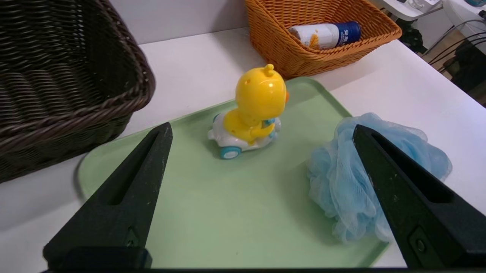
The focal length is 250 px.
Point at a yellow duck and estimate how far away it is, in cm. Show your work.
Position in the image: (262, 95)
Edge pixels: (235, 91), (280, 114)
Span in the image = sqrt((280 - 235)^2 + (114 - 91)^2) = 51 px
True span ≈ 5.1 cm
Depth = focal length * true span / span in the image = 250 * 5.1 / 51 = 25.0 cm
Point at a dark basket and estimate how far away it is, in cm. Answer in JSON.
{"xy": [78, 80], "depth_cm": 30.9}
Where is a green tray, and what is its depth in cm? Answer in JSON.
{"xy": [238, 218], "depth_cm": 27.2}
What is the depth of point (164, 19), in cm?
38.4
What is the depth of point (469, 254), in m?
0.061
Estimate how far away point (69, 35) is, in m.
0.299
